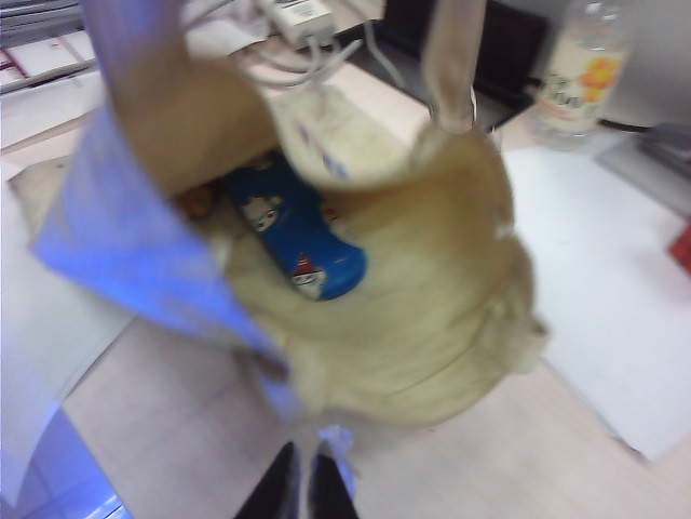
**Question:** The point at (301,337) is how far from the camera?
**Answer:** around 13.2 in

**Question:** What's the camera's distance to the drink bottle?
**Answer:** around 18.0 in

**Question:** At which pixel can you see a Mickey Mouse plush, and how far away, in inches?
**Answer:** I can't see the Mickey Mouse plush here.

